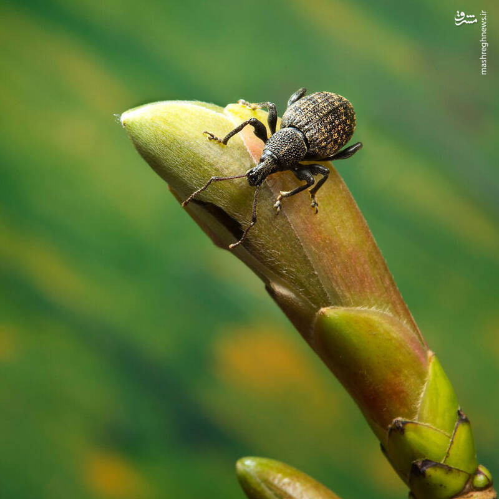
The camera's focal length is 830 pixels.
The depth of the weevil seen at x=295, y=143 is 4.7 centimeters.
